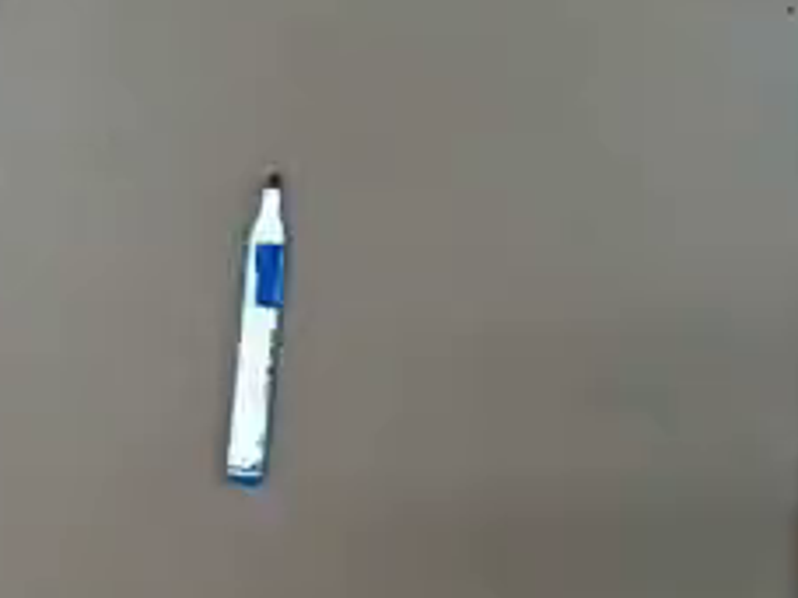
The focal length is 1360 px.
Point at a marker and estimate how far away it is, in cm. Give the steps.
Position in the image: (271, 236)
Edges: (245, 484), (274, 174)
Size in pixels = sqrt((274 - 245)^2 + (484 - 174)^2) = 311 px
Physical size ≈ 13.9 cm
Distance = focal length * physical size / size in pixels = 1360 * 13.9 / 311 = 60.8 cm
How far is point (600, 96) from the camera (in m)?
0.595
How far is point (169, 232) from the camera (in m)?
0.604
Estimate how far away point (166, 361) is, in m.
0.610
